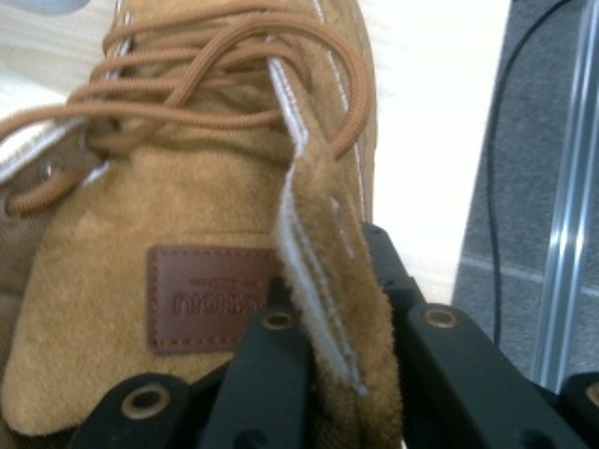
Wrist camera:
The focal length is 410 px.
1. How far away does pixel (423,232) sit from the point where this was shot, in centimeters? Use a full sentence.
From the lens, pixel (423,232) is about 23.3 cm away.
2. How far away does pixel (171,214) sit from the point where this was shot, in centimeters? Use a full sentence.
From the lens, pixel (171,214) is about 13.6 cm away.
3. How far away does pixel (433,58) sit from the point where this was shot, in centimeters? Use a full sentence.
From the lens, pixel (433,58) is about 23.9 cm away.
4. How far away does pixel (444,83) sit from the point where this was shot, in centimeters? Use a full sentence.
From the lens, pixel (444,83) is about 23.9 cm away.
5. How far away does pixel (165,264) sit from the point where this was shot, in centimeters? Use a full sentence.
From the lens, pixel (165,264) is about 11.5 cm away.
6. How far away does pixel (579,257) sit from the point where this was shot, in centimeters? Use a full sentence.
From the lens, pixel (579,257) is about 86.6 cm away.
